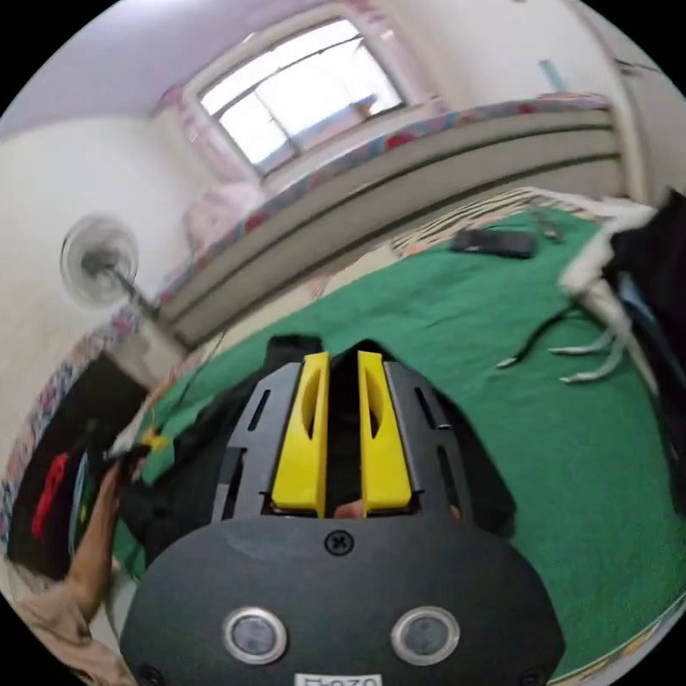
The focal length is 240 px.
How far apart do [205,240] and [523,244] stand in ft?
9.20

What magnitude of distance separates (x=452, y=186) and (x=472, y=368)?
4.560ft

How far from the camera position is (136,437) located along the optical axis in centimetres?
91.0

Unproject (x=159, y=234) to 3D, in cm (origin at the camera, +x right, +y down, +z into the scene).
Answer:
(-192.7, -117.2, 197.9)

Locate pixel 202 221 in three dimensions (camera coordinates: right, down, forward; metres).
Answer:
(-1.573, -1.387, 2.262)

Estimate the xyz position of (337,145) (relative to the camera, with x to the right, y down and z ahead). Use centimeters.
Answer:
(-8.2, -272.4, 269.7)

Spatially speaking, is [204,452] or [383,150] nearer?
[204,452]

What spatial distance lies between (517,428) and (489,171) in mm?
1613

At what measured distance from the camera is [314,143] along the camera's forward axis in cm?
274.2

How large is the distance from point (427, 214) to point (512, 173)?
2.218 ft

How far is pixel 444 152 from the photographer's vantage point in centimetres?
108.0

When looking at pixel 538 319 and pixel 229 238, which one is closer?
pixel 538 319

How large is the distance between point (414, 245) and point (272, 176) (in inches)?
126.14

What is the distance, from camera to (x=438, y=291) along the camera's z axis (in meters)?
0.49

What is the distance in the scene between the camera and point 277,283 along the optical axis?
1594 mm

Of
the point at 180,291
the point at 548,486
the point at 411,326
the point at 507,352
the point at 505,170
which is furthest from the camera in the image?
the point at 180,291

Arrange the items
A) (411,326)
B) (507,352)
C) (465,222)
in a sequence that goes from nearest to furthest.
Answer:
1. (507,352)
2. (411,326)
3. (465,222)

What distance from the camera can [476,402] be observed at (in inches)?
11.22

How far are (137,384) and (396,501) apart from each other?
197.2 centimetres

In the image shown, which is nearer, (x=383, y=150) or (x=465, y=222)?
(x=465, y=222)

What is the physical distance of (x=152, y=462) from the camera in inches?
25.82

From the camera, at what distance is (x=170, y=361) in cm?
176.5

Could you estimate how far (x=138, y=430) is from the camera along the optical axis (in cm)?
96.8
